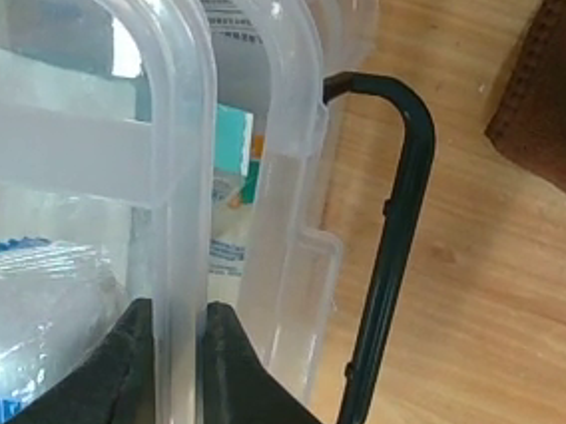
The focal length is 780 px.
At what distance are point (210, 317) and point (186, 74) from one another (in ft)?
0.144

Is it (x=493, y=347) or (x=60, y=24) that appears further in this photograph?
(x=493, y=347)

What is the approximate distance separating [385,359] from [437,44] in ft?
0.373

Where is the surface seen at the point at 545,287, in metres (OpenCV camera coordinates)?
(0.086, 0.025, 0.262)

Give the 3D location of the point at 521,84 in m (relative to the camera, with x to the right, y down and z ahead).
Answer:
(0.068, -0.037, 0.230)

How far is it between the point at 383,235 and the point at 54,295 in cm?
13.4

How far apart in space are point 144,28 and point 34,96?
0.108ft

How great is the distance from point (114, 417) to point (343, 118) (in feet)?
0.597

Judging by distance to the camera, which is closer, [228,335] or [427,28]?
[228,335]

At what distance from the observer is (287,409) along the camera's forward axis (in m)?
0.093

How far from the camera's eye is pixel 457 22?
24.0cm

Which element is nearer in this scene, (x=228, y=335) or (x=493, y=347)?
(x=228, y=335)

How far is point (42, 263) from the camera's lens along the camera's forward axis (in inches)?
5.37

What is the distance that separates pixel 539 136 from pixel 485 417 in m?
0.109

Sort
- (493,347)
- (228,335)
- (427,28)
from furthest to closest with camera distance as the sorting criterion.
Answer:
(493,347) > (427,28) > (228,335)

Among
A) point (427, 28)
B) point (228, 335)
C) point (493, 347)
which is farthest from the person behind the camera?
point (493, 347)

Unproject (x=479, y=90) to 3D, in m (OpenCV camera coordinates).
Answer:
(0.060, -0.037, 0.245)

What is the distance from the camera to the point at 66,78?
13.1 cm

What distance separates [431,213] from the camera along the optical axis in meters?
0.262

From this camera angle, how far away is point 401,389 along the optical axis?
11.34 inches

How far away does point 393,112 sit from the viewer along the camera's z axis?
0.831 feet

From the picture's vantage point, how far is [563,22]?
228mm

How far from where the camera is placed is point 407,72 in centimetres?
24.8
